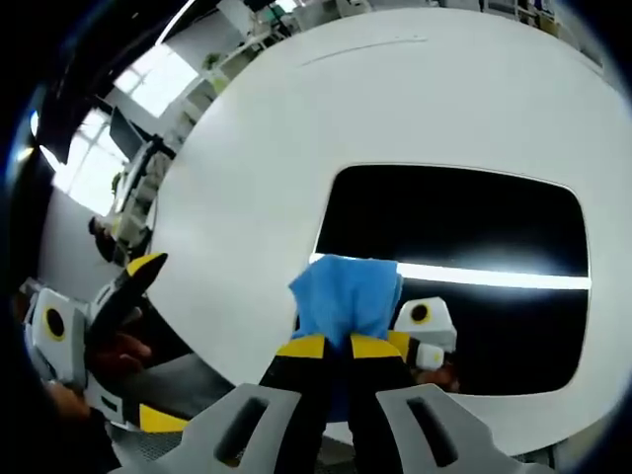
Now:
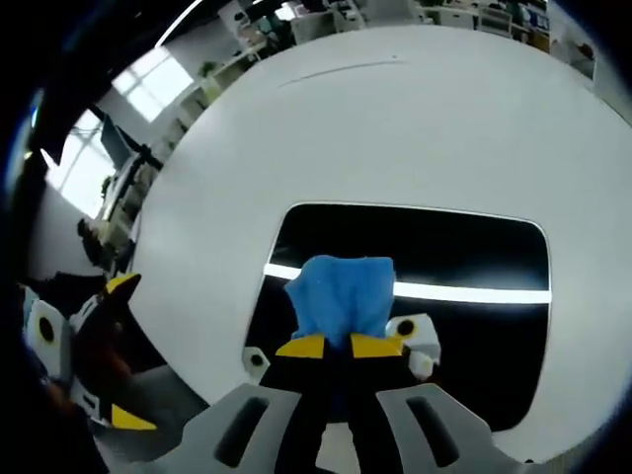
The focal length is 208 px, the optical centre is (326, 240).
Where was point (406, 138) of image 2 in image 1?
[439, 113]
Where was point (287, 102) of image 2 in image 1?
[307, 82]
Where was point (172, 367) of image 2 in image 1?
[197, 361]
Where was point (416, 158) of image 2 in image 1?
[451, 132]
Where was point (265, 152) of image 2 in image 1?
[290, 130]
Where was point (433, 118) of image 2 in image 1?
[461, 96]
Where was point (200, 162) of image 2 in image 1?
[218, 146]
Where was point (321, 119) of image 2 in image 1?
[347, 96]
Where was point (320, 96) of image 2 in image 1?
[341, 75]
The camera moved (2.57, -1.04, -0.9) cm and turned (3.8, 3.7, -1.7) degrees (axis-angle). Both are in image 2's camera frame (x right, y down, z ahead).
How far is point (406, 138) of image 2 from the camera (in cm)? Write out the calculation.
Match in image 1: (439, 113)
Lens distortion: too large to triangulate
Estimated depth: about 18.6 cm
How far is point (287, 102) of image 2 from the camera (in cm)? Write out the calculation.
Match in image 1: (307, 82)
Lens distortion: too large to triangulate
Estimated depth: about 31.9 cm
